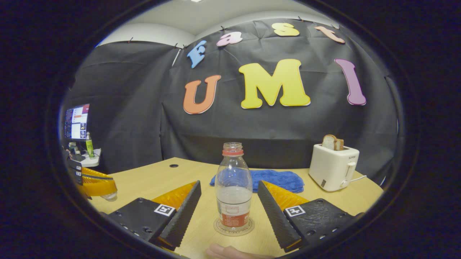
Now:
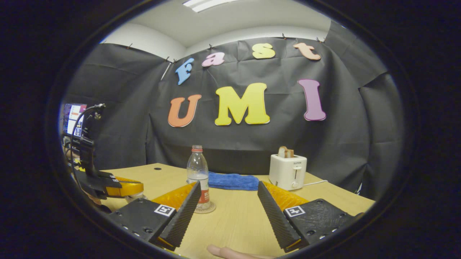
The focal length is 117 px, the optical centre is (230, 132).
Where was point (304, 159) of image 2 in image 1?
[357, 152]
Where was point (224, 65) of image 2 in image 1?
[244, 42]
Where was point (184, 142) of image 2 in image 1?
[205, 132]
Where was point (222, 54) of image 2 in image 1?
[238, 33]
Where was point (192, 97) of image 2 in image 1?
[210, 79]
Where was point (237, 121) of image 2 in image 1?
[270, 103]
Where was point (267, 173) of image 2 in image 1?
[306, 167]
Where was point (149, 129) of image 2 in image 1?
[163, 119]
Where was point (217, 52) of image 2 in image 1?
[232, 32]
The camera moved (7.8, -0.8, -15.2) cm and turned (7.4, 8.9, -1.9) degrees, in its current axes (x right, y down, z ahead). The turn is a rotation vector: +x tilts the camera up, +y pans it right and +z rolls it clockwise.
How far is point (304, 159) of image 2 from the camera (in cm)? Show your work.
Same point in image 1: (357, 152)
Lens distortion: too large to triangulate
Depth: about 39.5 cm
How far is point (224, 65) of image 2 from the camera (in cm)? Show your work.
Same point in image 1: (244, 42)
Lens distortion: too large to triangulate
Depth: about 91.1 cm
